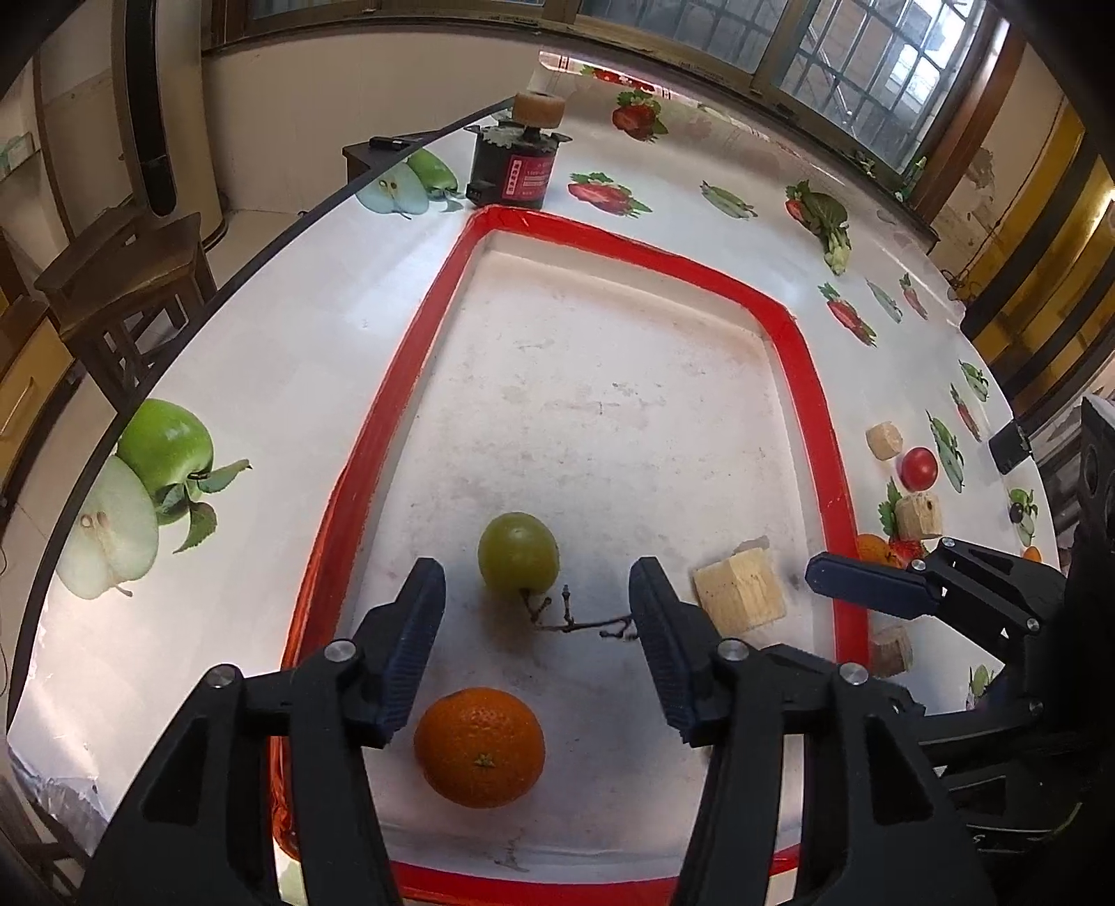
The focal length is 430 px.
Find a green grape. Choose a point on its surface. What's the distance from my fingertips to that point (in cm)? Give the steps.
Where the fingertips would meet: pixel (534, 568), depth ≈ 13.1 cm
Green grape: pixel (516, 552), depth ≈ 12.7 cm
Forward = object depth - fingertip depth = 12.7 - 13.1 = -0.4 cm
Right of the fingertips ≈ -0.5 cm
Down from the fingertips ≈ -0.6 cm
Distance = sqrt(forward^2 + right^2 + down^2) = sqrt((-0.4)^2 + (-0.5)^2 + (-0.6)^2) = 0.9 cm
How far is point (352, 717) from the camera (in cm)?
6.2
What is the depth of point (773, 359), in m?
0.244
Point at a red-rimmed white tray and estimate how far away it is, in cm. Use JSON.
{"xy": [578, 375], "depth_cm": 19.9}
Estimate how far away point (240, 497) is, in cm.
13.5
